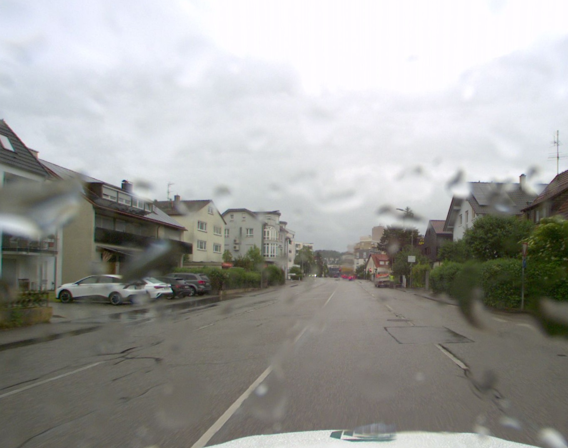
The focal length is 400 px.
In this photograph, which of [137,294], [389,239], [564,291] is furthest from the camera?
[389,239]

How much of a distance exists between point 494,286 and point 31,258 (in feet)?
105

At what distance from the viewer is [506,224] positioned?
19.5 metres

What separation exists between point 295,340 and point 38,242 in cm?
2929

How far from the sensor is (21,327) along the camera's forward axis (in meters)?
13.0

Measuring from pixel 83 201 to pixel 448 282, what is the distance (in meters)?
29.4

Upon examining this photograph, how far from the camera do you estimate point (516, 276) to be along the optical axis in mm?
17084

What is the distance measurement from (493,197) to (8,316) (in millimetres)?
35883

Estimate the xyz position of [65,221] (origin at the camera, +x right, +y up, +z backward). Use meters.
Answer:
(-17.07, -0.11, -36.72)

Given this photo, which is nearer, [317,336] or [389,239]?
[317,336]

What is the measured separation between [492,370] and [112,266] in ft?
111

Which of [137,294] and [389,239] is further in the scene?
[389,239]

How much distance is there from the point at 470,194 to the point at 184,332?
3279 cm

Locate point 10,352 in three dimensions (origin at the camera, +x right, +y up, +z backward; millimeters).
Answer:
(-5624, -2748, -9434)

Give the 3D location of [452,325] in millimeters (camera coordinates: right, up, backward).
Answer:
(5137, -3008, -11296)

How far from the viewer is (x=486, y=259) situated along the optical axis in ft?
67.1

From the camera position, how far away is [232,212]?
74.4m

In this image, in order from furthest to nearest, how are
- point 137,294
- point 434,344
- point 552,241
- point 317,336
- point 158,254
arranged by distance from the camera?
1. point 158,254
2. point 137,294
3. point 552,241
4. point 317,336
5. point 434,344

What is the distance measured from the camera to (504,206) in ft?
112

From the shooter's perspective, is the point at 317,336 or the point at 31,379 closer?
the point at 31,379

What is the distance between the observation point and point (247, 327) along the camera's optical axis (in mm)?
12405

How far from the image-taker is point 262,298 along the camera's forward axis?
94.7ft

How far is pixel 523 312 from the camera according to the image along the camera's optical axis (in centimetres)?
1619
